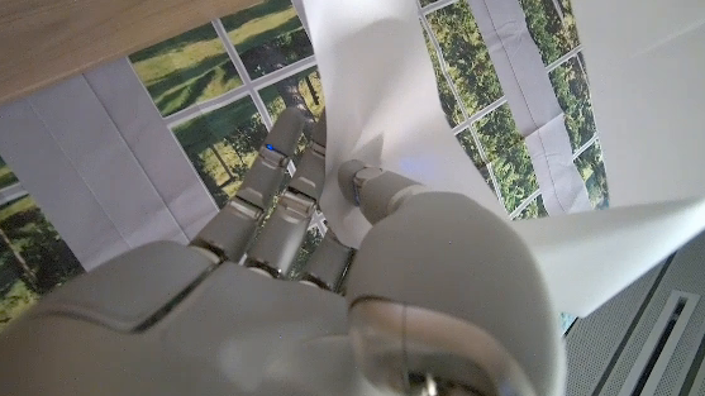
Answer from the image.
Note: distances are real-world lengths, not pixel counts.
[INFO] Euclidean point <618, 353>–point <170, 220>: 172.8 cm.
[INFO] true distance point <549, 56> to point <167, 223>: 80.2 cm.
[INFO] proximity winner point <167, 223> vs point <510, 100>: Point <167, 223>.
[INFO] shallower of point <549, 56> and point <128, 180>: Point <128, 180>.
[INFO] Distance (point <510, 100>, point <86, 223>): 71.1 cm.
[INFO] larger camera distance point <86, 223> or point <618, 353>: Point <618, 353>.
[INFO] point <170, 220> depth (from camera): 35.1 cm.
